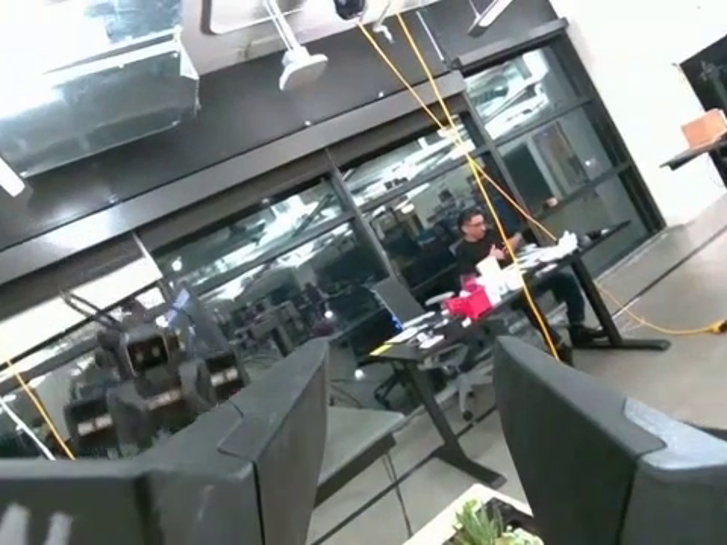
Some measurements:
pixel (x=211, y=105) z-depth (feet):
12.7
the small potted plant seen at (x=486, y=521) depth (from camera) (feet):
2.3
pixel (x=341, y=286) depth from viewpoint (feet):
13.9
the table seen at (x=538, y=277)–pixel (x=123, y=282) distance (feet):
9.3
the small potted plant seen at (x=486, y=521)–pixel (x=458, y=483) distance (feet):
7.4
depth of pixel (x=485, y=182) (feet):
15.2
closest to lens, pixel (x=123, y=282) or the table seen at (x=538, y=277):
table seen at (x=538, y=277)
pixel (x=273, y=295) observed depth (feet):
13.3
